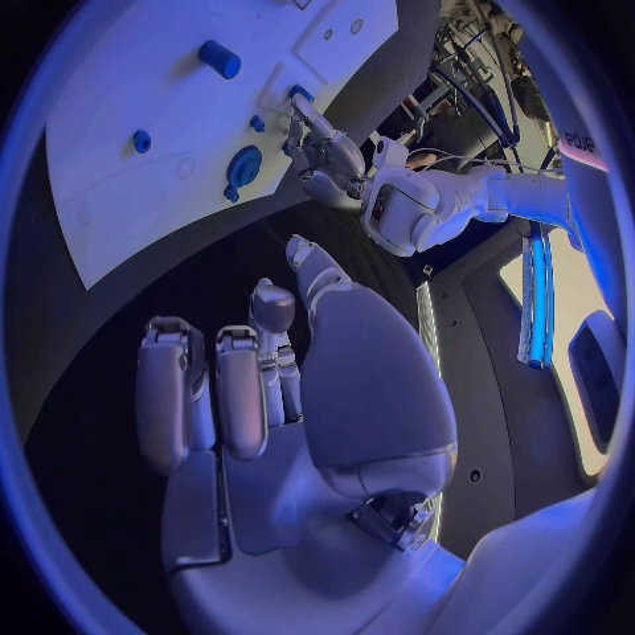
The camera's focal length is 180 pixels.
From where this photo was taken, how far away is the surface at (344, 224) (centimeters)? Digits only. 160.1
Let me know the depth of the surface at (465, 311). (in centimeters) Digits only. 155.1
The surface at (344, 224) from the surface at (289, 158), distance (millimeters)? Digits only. 1411
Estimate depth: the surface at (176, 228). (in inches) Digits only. 7.8
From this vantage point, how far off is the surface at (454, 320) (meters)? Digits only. 1.611
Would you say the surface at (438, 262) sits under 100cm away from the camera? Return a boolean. false
